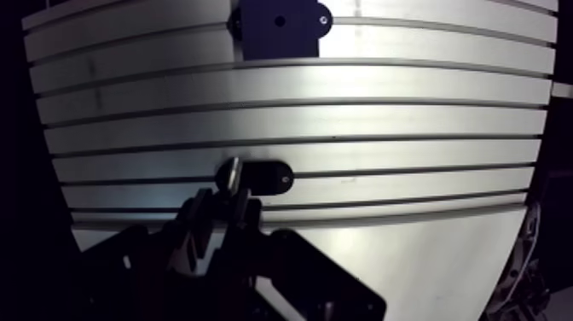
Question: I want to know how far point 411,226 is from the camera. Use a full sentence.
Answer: Looking through the camera, point 411,226 is about 467 millimeters away.

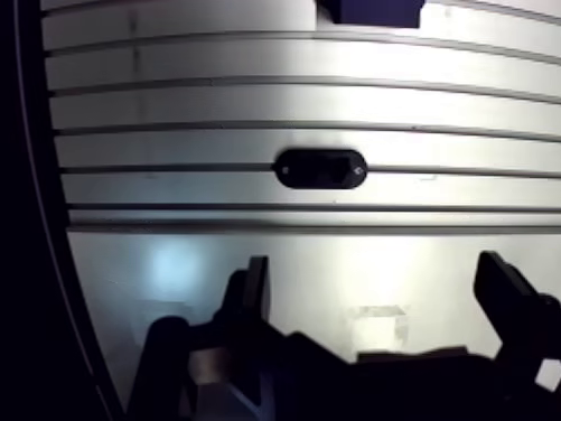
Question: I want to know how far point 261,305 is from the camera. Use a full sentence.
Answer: Looking through the camera, point 261,305 is about 137 millimeters away.

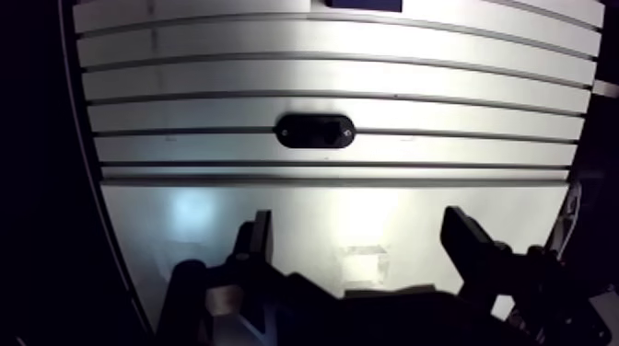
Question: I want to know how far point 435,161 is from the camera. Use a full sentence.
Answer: Looking through the camera, point 435,161 is about 489 millimeters away.

